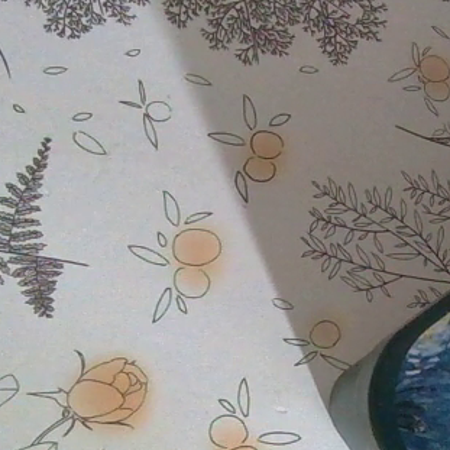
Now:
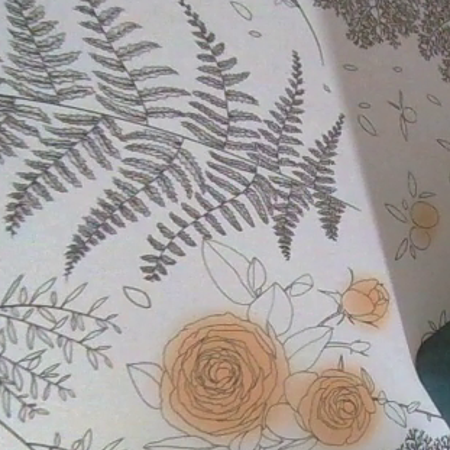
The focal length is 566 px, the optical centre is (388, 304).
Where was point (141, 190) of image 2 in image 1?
out of view
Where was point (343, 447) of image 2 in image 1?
out of view
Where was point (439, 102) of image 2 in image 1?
[207, 80]
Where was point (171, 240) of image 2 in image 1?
out of view
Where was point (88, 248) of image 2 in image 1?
out of view
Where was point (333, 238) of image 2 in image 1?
[47, 314]
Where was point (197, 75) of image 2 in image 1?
out of view
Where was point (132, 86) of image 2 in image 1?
out of view
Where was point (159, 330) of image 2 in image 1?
out of view
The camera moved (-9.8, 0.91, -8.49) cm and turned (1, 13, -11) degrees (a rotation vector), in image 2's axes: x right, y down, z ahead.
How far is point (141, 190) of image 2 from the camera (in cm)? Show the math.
In image 1: out of view, so can't triangulate
Estimated depth ≈ 17.8 cm
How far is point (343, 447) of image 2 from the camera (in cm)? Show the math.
In image 1: out of view, so can't triangulate
Estimated depth ≈ 19.8 cm
